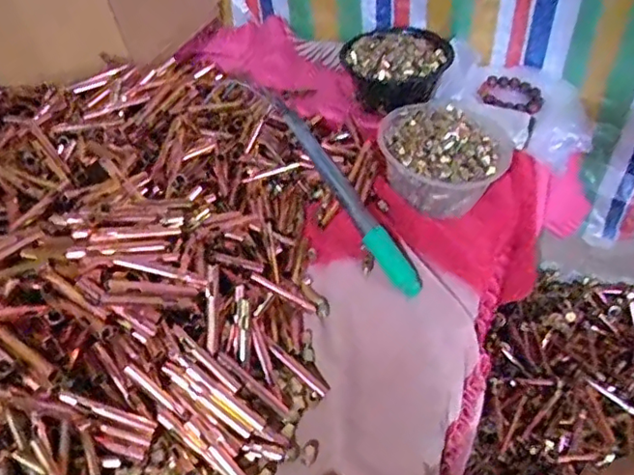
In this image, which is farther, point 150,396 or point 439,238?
point 439,238

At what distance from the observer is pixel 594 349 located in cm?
102.3

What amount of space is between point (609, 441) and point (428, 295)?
45.9 cm

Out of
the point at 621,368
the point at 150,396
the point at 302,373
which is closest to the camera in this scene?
the point at 150,396

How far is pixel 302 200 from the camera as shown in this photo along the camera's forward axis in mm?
768

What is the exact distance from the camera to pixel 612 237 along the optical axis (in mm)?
1110

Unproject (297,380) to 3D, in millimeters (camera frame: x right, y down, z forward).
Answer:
(-19, 137, 564)

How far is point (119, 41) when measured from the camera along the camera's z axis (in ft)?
2.761

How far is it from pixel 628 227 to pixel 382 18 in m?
0.584

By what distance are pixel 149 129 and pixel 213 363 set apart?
0.327 m

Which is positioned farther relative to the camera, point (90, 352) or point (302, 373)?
point (302, 373)

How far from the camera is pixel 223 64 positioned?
1013 mm

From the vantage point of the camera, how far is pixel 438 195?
71.6cm

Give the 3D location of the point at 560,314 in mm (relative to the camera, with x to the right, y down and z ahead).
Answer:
(435, 138, 1061)

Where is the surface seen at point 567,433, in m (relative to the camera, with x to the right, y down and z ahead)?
(0.371, 0.290, 0.877)

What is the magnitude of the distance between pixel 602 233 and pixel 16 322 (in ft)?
3.255

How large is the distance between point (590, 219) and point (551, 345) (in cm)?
24.9

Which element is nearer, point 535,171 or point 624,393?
point 535,171

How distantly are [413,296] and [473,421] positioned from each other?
0.140 meters

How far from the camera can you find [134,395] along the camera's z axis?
1.676ft

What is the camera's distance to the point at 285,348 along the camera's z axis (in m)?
0.587

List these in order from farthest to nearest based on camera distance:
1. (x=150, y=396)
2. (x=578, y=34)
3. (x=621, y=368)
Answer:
1. (x=621, y=368)
2. (x=578, y=34)
3. (x=150, y=396)

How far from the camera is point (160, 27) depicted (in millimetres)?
1001
